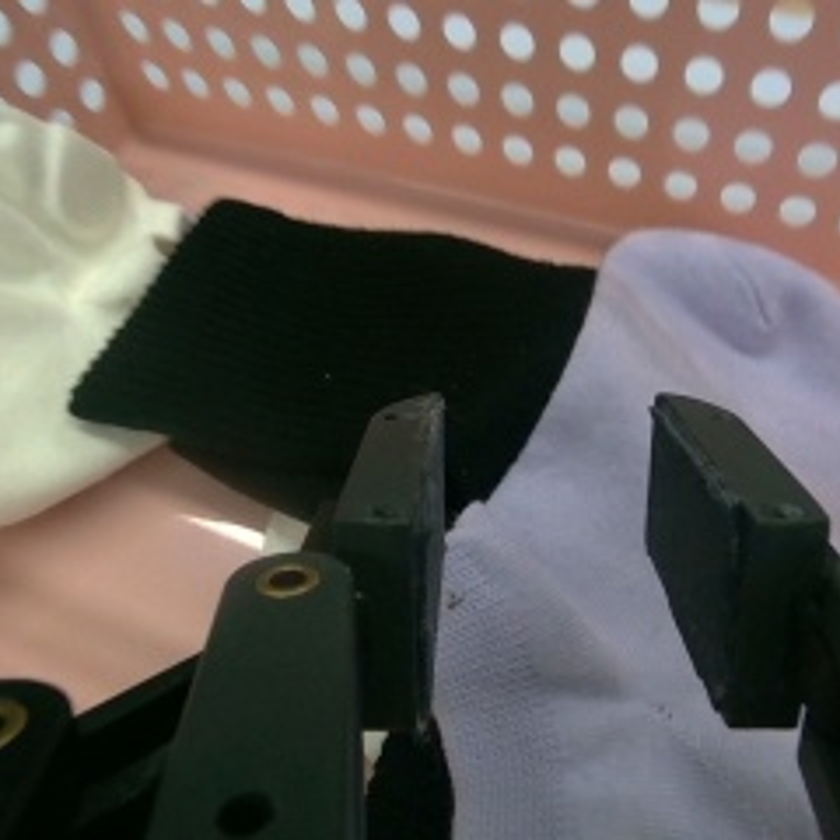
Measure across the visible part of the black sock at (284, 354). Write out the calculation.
True span ≈ 9.6 cm
Opposite edges: (129, 318), (541, 416)
Span in the image = √((541 − 129)² + (416 − 318)²) = 423 px
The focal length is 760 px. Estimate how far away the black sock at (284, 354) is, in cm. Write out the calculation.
Depth = focal length × true span / span in the image = 760 × 9.6 / 423 = 17.2 cm
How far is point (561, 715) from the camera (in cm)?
12.5
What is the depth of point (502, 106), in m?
0.196
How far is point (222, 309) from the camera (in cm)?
17.6
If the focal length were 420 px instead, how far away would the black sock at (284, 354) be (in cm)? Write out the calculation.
Depth = focal length × true span / span in the image = 420 × 9.6 / 423 = 9.5 cm
